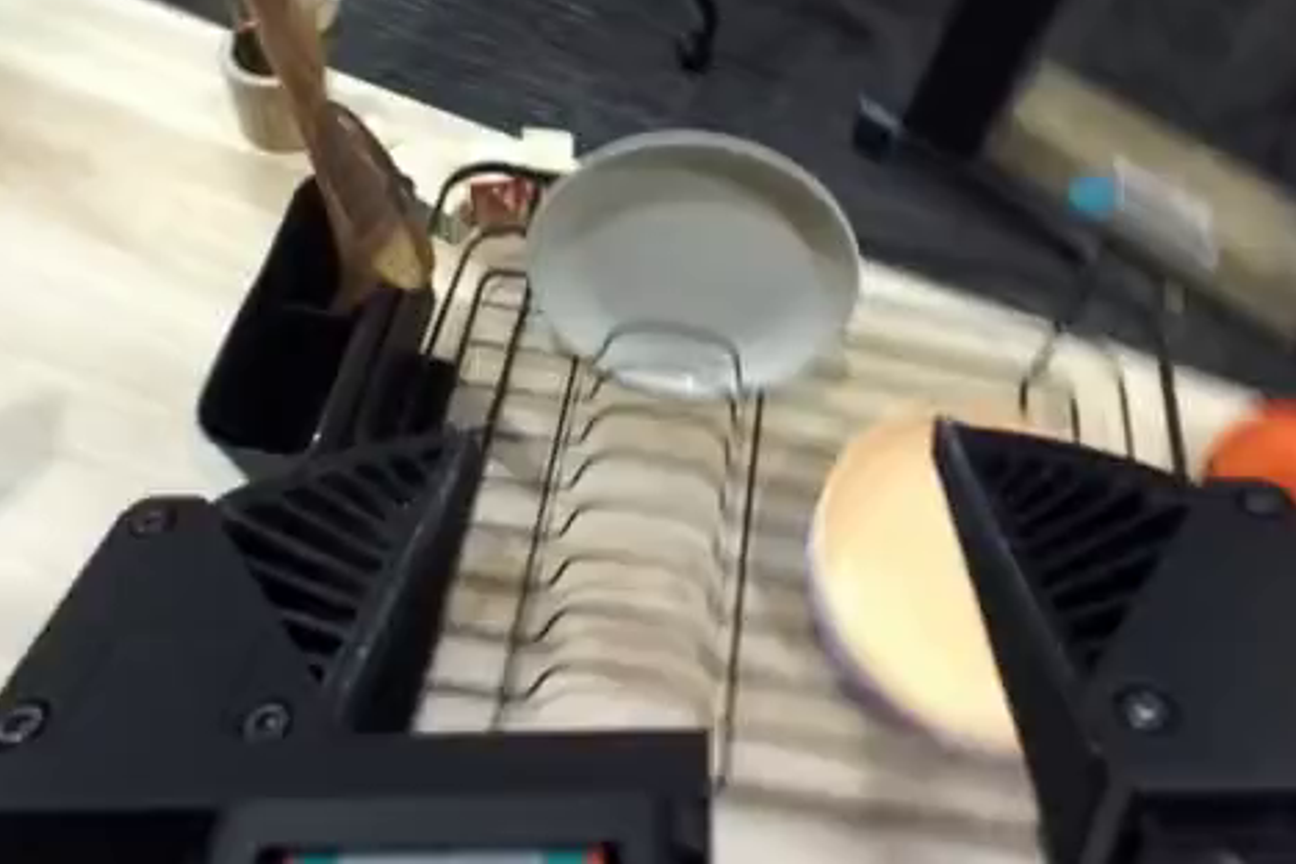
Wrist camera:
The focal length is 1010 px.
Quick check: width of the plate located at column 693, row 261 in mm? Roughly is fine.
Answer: Looks like 174 millimetres.
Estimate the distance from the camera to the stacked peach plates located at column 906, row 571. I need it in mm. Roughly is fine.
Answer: 512 millimetres from the camera.
